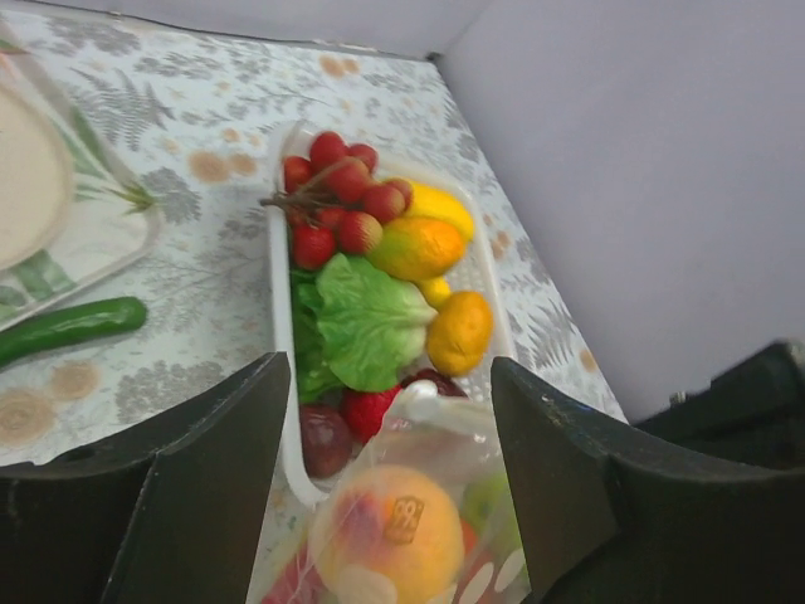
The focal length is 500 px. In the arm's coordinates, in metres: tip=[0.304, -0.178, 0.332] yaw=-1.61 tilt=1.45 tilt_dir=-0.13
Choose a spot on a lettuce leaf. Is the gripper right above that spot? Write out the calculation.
Lettuce leaf: at (372, 317)
Where the gripper would land: (148, 501)
Error right in the image ≈ 0.124 m
Error up in the image ≈ 0.150 m
Image right, in the arm's axes = (cos(yaw), sin(yaw)) = (cos(-1.61), sin(-1.61)) = (-0.039, -0.999)
Image up, in the arm's axes = (-sin(yaw), cos(yaw)) = (0.999, -0.039)
Move = error right * image right + error up * image up = 0.124 * (-0.039, -0.999) + 0.150 * (0.999, -0.039) = (0.145, -0.130) m
New position = tip + move = (0.304, -0.178) + (0.145, -0.130) = (0.449, -0.308) m
Distance to move = sqrt(0.145^2 + (-0.130)^2) = 0.195 m
Lined up (within 0.02 m)? 0.195 >= 0.02, so no
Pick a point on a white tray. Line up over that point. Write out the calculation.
White tray: at (473, 273)
Where the gripper would land: (148, 501)
Error right in the image ≈ 0.263 m
Error up in the image ≈ 0.259 m
Image right, in the arm's axes = (cos(yaw), sin(yaw)) = (cos(-1.61), sin(-1.61)) = (-0.039, -0.999)
Image up, in the arm's axes = (-sin(yaw), cos(yaw)) = (0.999, -0.039)
Move = error right * image right + error up * image up = 0.263 * (-0.039, -0.999) + 0.259 * (0.999, -0.039) = (0.248, -0.273) m
New position = tip + move = (0.304, -0.178) + (0.248, -0.273) = (0.552, -0.451) m
Distance to move = sqrt(0.248^2 + (-0.273)^2) = 0.369 m
Already lined up (within 0.02 m)? 0.369 >= 0.02, so no
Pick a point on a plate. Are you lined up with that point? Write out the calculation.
Plate: at (34, 156)
Where the gripper would land: (148, 501)
Error right in the image ≈ -0.154 m
Error up in the image ≈ 0.246 m
Image right, in the arm's axes = (cos(yaw), sin(yaw)) = (cos(-1.61), sin(-1.61)) = (-0.039, -0.999)
Image up, in the arm's axes = (-sin(yaw), cos(yaw)) = (0.999, -0.039)
Move = error right * image right + error up * image up = -0.154 * (-0.039, -0.999) + 0.246 * (0.999, -0.039) = (0.252, 0.144) m
New position = tip + move = (0.304, -0.178) + (0.252, 0.144) = (0.556, -0.034) m
Distance to move = sqrt(0.252^2 + 0.144^2) = 0.290 m
Lined up (within 0.02 m)? 0.290 >= 0.02, so no
